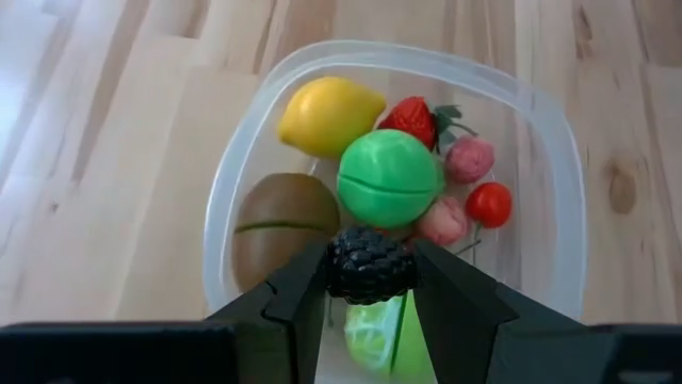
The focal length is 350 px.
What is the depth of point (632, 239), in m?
0.21
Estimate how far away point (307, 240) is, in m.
0.15
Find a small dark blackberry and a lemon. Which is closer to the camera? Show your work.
Small dark blackberry: pixel (373, 268), depth ≈ 9.5 cm
Lemon: pixel (335, 107), depth ≈ 18.4 cm
Comparison: 9.5 < 18.4
Closer to the camera: small dark blackberry
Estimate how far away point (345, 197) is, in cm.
16.9
